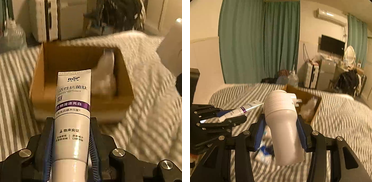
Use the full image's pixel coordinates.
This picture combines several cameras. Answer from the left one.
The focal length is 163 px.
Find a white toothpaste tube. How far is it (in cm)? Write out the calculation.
Position in the image: (72, 117)
Edge pixels: (54, 131), (89, 132)
Span in pixels = √((89 - 54)² + (132 - 131)²) = 35 px
Physical span ≈ 2.2 cm
Depth = focal length × physical span / span in pixels = 163 × 2.2 / 35 = 10.2 cm
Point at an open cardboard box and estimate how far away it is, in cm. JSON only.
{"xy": [50, 69], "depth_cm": 45.3}
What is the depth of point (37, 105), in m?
0.292
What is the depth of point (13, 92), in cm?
40.3
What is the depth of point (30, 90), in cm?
29.9
